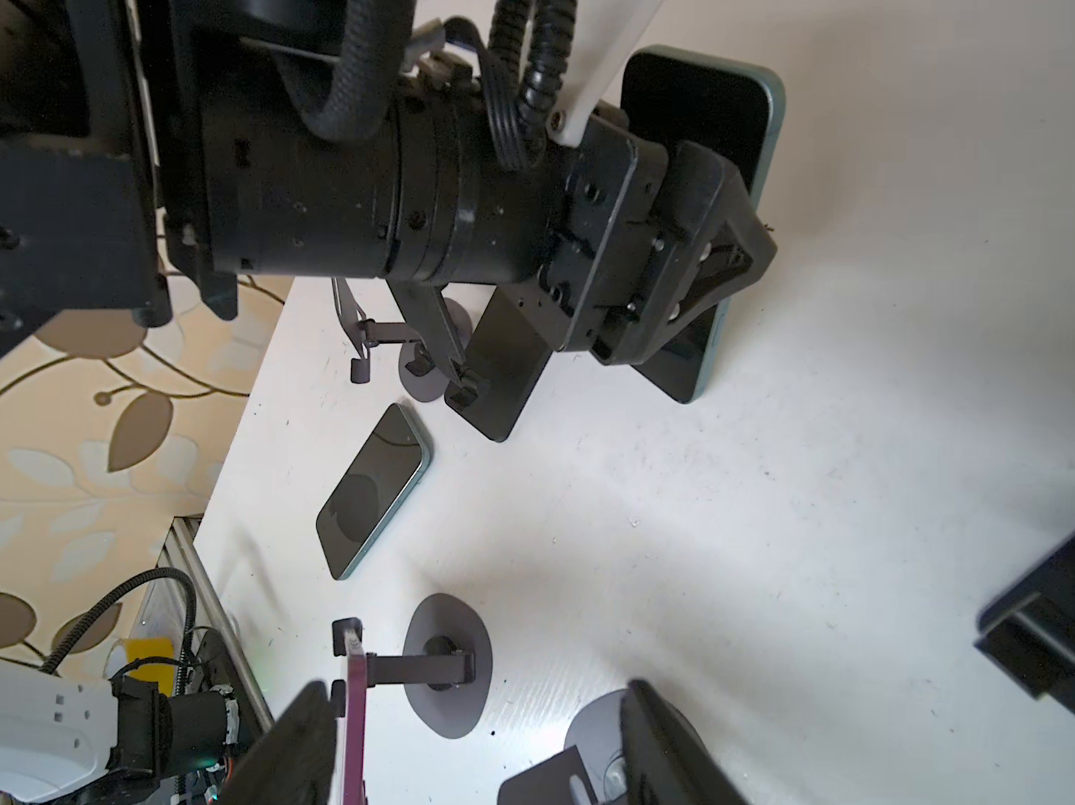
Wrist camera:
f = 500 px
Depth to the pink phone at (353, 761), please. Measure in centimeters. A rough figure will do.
19 centimeters
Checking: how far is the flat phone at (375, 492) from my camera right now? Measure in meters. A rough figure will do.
0.42 meters
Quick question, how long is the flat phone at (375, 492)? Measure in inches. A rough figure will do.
6 inches
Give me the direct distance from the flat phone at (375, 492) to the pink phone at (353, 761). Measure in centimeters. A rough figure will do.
25 centimeters
